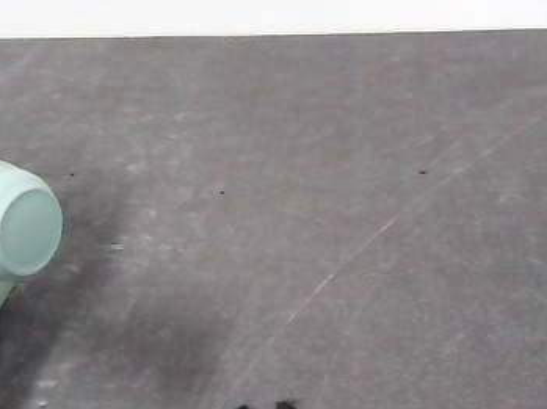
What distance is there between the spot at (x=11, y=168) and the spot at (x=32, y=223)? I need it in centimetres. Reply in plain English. The distance separating the spot at (x=11, y=168) and the spot at (x=32, y=223) is roughly 1.6 cm.
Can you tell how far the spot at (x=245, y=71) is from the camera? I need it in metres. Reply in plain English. Relative to the camera, the spot at (x=245, y=71) sits at a depth of 0.616 m.
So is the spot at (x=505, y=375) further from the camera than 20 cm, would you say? Yes.
